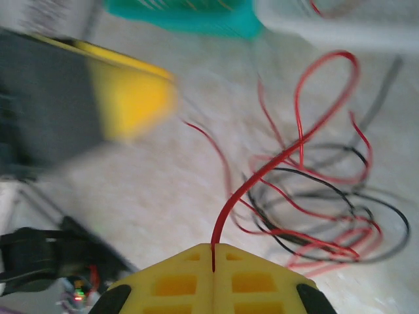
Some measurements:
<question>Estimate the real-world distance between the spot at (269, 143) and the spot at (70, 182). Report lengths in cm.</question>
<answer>43.6 cm</answer>
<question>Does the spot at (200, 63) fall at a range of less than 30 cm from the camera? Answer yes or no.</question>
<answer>no</answer>
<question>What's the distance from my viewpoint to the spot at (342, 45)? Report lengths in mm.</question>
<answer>314 mm</answer>
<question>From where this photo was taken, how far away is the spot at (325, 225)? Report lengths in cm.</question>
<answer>29.3 cm</answer>
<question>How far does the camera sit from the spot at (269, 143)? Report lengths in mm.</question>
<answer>342 mm</answer>
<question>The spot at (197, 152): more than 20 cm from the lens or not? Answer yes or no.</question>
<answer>yes</answer>
